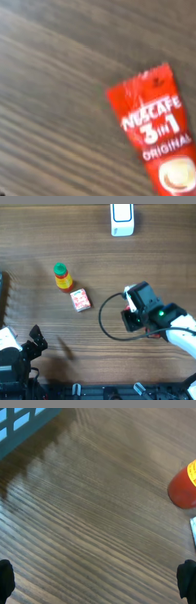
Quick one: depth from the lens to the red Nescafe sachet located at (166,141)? 15.1 centimetres
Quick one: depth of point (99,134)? 16.1 centimetres
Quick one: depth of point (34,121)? 16.5 centimetres
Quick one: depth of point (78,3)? 15.9 centimetres
